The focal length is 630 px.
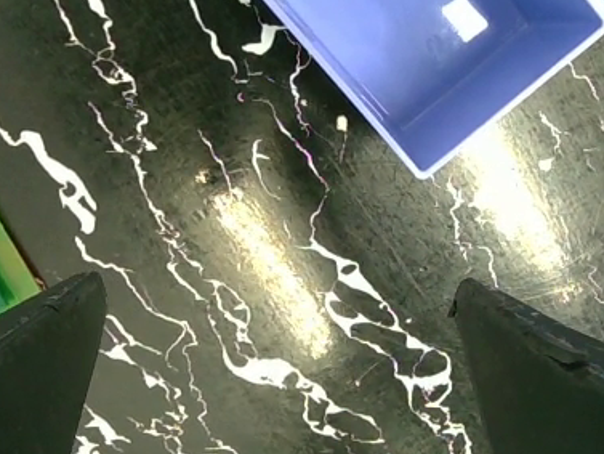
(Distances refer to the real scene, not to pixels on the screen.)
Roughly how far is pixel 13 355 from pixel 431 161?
0.472 feet

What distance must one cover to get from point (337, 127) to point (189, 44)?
7.2 cm

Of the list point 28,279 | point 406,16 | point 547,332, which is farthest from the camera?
point 28,279

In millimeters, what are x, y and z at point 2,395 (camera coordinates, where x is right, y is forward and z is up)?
(-46, 95, -26)

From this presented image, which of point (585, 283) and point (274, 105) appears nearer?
point (274, 105)

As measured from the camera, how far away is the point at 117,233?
281 mm

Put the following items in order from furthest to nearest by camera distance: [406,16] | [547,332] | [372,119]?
[406,16], [372,119], [547,332]

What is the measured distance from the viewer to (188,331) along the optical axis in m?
0.294

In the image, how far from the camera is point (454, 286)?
28.8 centimetres

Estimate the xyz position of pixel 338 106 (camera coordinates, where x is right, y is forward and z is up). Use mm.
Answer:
(16, 266, 51)

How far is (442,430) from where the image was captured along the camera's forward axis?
308 mm

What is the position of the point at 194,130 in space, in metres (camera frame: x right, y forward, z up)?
(-0.047, 0.269, 0.042)

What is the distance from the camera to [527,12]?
24.3 centimetres

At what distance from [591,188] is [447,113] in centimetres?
8.7

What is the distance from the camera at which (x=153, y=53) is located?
260 millimetres

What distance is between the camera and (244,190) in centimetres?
27.6

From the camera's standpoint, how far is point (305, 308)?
291 mm

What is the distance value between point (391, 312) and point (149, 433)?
133mm

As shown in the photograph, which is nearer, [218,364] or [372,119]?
[372,119]

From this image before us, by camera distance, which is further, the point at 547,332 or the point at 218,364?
the point at 218,364

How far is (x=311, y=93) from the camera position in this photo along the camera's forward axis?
0.265 meters

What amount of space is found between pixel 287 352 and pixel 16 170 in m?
0.148
